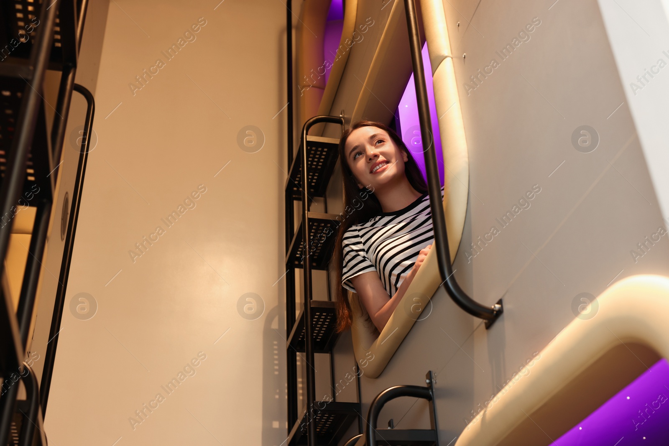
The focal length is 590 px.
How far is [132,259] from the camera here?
2898 mm

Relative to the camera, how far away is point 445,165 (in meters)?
1.53

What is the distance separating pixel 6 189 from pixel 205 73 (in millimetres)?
2928

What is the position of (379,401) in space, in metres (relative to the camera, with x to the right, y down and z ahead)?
(0.11, 0.44, 1.46)

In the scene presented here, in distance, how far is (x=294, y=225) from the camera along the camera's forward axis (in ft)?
9.92

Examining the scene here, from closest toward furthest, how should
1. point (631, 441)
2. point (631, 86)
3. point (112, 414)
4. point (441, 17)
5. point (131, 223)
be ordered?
1. point (631, 86)
2. point (631, 441)
3. point (441, 17)
4. point (112, 414)
5. point (131, 223)

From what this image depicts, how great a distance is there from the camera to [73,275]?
9.12ft

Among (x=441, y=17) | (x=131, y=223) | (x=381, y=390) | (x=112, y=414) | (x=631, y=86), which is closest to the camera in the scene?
(x=631, y=86)

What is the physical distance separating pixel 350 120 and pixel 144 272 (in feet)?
4.07

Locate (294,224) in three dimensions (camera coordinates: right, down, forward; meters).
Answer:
(-0.21, 0.01, 3.04)

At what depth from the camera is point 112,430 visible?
8.09 feet

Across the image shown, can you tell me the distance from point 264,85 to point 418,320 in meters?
2.25

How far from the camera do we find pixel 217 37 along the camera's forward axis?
3674mm

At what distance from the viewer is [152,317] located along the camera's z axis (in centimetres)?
278

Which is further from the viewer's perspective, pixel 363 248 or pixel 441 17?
pixel 363 248

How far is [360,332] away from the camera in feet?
7.07

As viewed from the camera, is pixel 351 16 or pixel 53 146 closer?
pixel 53 146

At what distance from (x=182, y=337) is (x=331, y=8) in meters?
2.15

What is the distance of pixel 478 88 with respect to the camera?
1475 millimetres

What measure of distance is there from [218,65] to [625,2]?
9.58 ft

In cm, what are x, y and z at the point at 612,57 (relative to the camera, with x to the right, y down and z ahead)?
(45, -27, 96)

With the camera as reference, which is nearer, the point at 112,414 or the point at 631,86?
the point at 631,86

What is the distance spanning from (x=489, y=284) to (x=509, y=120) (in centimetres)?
37
